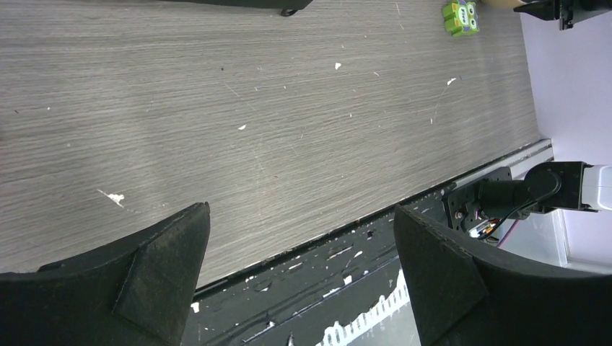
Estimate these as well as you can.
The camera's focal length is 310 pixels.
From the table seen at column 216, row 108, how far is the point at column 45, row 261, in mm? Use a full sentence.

A string stretched from the table seen at column 216, row 108 to the point at column 45, row 261 would measure 184 mm.

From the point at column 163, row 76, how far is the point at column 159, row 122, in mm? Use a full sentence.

A string stretched from the point at column 163, row 76 to the point at column 159, row 122 would measure 42 mm.

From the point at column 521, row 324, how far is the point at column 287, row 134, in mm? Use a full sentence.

A string stretched from the point at column 521, row 324 to the point at column 287, row 134 would measure 297 mm.

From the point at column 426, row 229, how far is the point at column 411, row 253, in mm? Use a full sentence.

A string stretched from the point at column 426, row 229 to the point at column 411, row 253 would measure 18 mm.

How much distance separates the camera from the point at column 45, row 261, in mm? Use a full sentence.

The point at column 45, row 261 is at a depth of 231 mm.

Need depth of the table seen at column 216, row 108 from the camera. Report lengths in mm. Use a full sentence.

The distance between the lens and the table seen at column 216, row 108 is 303 mm.

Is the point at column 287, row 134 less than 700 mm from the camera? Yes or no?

yes

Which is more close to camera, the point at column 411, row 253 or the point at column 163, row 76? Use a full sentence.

For the point at column 411, row 253 versus the point at column 163, row 76, closer to the camera is the point at column 411, row 253.

